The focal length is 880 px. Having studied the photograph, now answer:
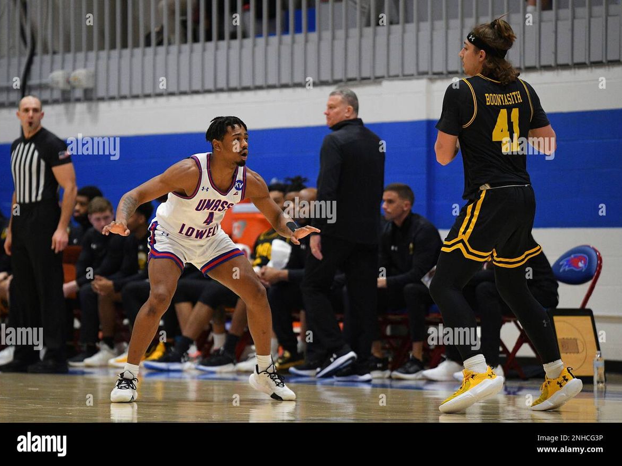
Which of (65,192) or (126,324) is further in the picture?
(126,324)

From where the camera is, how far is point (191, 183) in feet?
16.0

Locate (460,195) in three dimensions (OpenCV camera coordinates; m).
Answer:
(1.40, -0.35, 8.28)

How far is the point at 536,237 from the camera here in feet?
26.6

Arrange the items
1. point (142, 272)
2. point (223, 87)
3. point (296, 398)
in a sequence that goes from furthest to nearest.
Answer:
1. point (223, 87)
2. point (142, 272)
3. point (296, 398)

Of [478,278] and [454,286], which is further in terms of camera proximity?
[478,278]

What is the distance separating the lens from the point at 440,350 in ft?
23.0

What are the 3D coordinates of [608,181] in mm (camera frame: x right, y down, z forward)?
(2638, -457, 7843)

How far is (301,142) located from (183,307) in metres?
2.31

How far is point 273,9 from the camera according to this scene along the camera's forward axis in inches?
391

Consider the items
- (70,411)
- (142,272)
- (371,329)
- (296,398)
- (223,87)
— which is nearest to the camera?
(70,411)

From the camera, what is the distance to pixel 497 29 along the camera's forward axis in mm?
4427

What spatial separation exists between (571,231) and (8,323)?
5.20m

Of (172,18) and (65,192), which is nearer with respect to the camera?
(65,192)

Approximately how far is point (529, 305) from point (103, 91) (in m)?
6.89

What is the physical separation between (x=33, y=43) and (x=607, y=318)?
23.8 ft

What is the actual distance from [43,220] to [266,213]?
2.71m

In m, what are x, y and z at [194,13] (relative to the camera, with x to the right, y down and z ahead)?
(-1.31, -2.47, 9.94)

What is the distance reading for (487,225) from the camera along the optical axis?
436cm

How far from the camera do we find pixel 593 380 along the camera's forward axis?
655 cm

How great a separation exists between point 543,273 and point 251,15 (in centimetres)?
448

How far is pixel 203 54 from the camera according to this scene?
31.7 feet

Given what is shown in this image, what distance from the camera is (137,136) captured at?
988 centimetres
